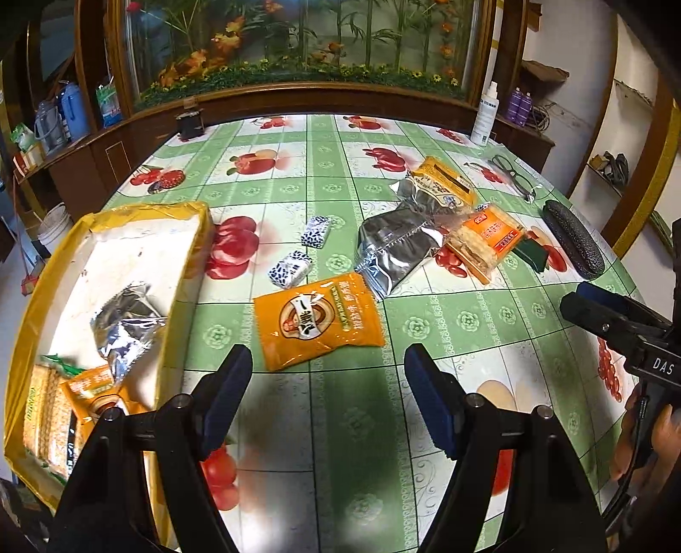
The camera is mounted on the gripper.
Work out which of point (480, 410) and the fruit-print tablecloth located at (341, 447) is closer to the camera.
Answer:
point (480, 410)
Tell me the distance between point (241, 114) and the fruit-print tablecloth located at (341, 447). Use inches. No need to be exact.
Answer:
50
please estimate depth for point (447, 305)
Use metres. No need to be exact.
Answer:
0.21
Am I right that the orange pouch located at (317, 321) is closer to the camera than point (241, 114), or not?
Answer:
yes
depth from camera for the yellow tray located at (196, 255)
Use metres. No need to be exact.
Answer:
0.19
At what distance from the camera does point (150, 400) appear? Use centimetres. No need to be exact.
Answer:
14
